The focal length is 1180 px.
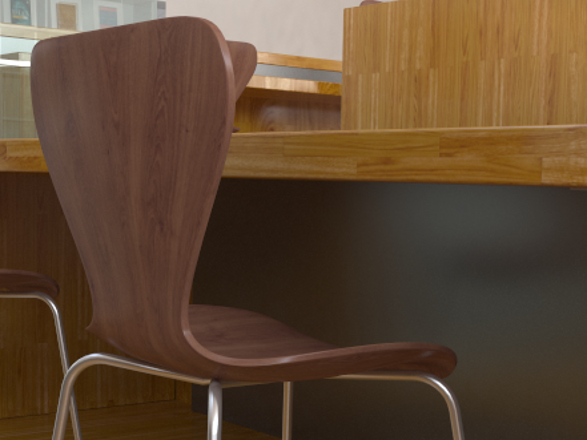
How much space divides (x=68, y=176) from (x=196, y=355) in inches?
10.3

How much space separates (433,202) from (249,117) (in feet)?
9.84

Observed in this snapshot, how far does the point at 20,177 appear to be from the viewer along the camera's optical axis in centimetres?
273

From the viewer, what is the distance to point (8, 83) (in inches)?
110

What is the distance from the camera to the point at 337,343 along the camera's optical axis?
238cm

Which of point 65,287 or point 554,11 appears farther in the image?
point 65,287

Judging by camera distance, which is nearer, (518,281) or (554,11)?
(518,281)

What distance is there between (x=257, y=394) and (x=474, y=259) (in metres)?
0.76

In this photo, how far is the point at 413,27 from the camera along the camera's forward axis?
8.35ft

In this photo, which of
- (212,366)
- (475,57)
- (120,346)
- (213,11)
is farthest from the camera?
(213,11)

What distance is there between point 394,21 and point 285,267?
589 millimetres

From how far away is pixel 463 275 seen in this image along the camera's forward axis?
208 centimetres

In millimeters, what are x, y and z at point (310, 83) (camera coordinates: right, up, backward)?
(71, 536, -4699)

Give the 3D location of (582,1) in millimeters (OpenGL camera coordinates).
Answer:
(530, 401, -2160)

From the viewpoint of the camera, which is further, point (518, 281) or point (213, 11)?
point (213, 11)

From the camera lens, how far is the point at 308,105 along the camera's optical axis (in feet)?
17.2

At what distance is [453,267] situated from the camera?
6.88 ft

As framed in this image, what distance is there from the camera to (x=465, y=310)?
2.07 m

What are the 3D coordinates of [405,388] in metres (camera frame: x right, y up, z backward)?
(0.21, -0.32, -2.20)

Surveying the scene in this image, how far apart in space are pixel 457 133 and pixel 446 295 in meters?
1.10

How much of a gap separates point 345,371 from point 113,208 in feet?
0.89

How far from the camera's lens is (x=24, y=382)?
2.75m

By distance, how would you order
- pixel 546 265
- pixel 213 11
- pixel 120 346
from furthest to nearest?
pixel 213 11
pixel 546 265
pixel 120 346
